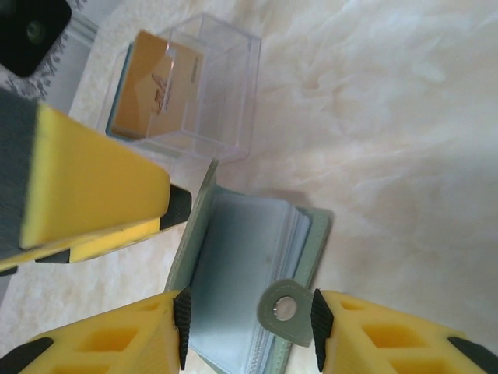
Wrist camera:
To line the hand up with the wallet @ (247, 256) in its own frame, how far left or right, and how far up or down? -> Left 0.001 m, then down 0.026 m
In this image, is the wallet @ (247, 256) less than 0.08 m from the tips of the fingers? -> Yes
